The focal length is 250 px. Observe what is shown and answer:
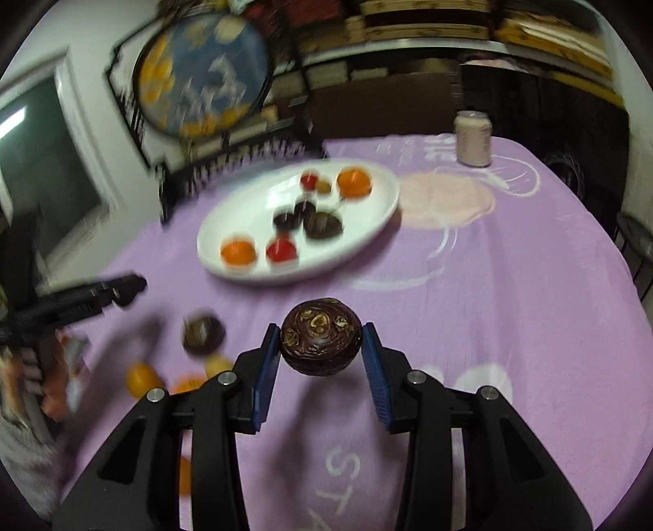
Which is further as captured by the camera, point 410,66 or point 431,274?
point 410,66

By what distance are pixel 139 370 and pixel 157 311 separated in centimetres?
11.5

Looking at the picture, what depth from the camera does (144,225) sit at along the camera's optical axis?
1.16m

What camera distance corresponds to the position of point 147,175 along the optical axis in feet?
3.70

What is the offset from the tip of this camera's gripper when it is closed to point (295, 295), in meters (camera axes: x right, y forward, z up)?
(-0.027, 0.101, 0.010)

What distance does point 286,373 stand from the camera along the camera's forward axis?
173 mm

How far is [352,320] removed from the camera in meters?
0.12

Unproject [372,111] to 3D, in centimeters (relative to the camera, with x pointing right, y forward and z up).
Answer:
(21.4, 94.5, 68.7)

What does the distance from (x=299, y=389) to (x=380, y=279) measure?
116mm

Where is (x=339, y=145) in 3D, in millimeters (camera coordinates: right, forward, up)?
(37, 547, 288)

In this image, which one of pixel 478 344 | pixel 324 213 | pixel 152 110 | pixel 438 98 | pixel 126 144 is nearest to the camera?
pixel 478 344

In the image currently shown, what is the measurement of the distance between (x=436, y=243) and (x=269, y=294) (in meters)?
0.17

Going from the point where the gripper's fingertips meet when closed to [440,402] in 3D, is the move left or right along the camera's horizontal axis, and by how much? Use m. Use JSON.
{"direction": "right", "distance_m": 0.033}

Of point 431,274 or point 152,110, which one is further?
point 152,110

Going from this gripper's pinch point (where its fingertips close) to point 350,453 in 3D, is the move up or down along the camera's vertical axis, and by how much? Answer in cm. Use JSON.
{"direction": "down", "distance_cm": 7.5}

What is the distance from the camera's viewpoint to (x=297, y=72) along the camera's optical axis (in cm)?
38.3

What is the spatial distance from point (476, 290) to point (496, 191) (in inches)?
7.54

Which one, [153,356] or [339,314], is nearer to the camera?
[339,314]

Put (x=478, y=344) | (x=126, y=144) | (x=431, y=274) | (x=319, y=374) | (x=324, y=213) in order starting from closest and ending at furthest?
(x=319, y=374)
(x=478, y=344)
(x=431, y=274)
(x=324, y=213)
(x=126, y=144)

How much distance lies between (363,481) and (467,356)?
105 mm

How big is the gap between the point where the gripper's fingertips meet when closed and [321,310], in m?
0.02

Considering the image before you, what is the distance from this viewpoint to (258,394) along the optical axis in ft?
0.23

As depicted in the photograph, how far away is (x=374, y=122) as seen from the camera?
976 millimetres

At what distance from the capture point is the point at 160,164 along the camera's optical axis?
0.45 metres

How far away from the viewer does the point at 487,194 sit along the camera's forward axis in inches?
10.82

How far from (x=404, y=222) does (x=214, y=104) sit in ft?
1.43

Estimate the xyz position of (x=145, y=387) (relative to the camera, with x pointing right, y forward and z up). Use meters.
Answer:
(-0.147, 0.151, -0.099)
